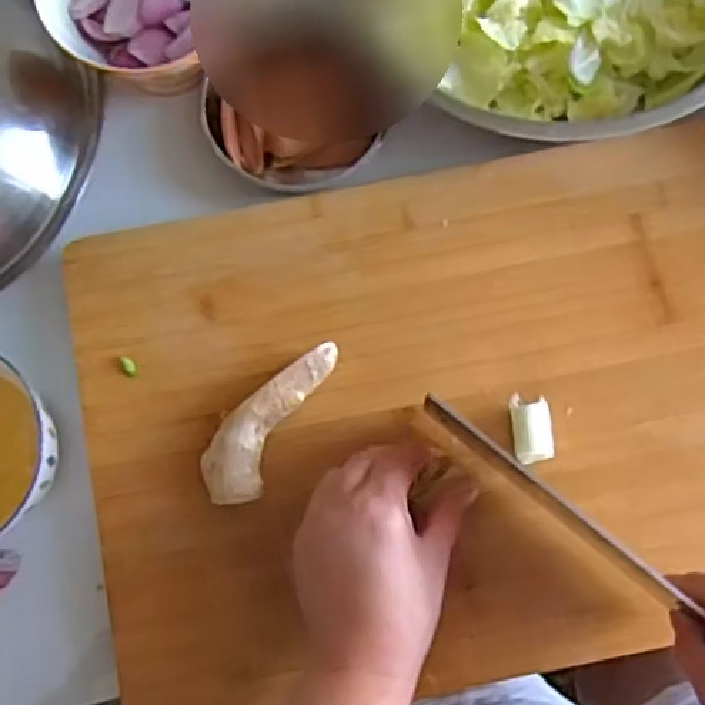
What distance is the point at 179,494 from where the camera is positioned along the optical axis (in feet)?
1.610

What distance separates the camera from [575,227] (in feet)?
1.707

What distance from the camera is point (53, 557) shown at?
511 millimetres

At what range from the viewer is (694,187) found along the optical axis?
52.6 centimetres

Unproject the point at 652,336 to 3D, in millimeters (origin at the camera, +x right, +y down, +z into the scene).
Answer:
(188, -10, 500)

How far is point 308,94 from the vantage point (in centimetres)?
53.6

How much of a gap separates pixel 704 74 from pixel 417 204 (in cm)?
19.7

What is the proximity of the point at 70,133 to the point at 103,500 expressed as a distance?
0.258 metres

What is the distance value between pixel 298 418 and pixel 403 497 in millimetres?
103

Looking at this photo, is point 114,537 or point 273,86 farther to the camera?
point 273,86

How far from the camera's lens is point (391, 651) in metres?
0.388

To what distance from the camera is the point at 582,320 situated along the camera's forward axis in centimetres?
50.3

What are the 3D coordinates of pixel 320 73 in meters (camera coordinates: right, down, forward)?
(-0.021, -0.183, 0.533)

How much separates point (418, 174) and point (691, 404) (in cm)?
22.8

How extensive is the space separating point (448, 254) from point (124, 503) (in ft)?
0.835

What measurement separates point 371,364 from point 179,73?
0.225 meters

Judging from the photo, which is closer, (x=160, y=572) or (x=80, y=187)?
(x=160, y=572)

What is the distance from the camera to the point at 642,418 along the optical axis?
0.493 metres

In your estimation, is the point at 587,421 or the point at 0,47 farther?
the point at 0,47

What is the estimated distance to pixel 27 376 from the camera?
0.525 metres

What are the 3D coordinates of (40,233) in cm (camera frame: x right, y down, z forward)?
(-21.4, -8.2, 56.0)
